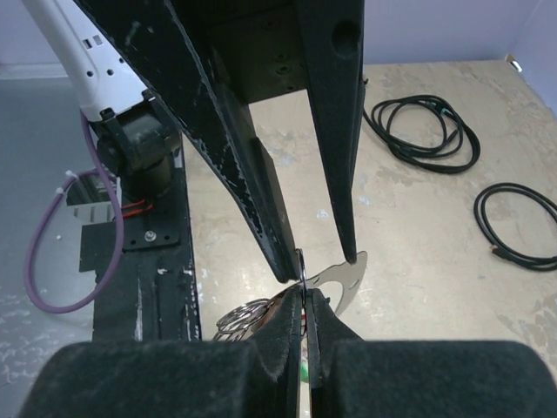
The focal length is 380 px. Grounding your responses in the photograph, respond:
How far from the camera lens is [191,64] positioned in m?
0.10

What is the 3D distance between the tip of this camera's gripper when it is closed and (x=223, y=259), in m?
0.35

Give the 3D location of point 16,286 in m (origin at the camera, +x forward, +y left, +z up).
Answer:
(0.449, 0.297, -0.088)

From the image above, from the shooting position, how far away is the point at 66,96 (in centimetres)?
63.7

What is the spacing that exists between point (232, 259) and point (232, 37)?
0.39m

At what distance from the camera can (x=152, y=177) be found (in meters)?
0.49

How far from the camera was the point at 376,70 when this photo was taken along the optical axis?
2.445 ft

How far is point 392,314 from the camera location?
454 millimetres

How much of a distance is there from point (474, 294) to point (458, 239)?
84mm

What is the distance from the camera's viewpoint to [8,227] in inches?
19.36

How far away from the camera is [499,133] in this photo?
26.03 inches

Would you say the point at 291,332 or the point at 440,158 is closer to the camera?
the point at 291,332

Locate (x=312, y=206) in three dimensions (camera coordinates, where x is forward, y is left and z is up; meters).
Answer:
(0.542, -0.050, 0.003)

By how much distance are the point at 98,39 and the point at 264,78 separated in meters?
0.31

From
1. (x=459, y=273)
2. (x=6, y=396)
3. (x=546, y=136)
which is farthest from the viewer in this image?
(x=546, y=136)

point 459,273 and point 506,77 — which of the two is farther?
point 506,77

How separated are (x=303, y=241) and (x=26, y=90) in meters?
0.51

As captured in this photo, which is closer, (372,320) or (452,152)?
(372,320)

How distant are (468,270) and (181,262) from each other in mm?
381

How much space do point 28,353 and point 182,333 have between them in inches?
6.03

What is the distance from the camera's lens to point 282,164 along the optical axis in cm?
58.5

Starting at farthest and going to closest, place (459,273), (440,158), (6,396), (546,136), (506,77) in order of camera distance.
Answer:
(506,77) > (546,136) > (440,158) > (459,273) > (6,396)

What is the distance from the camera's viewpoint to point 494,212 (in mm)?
555

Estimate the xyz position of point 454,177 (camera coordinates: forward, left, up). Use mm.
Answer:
(592, -287, 52)

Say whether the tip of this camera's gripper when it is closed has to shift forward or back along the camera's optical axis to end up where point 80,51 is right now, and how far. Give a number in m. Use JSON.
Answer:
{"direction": "forward", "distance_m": 0.227}

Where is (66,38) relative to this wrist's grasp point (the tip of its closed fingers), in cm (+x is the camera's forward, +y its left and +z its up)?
(21.9, 20.6, 18.6)

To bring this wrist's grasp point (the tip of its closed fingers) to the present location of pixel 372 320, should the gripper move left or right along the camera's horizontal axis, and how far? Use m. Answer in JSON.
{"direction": "right", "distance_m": 0.103}
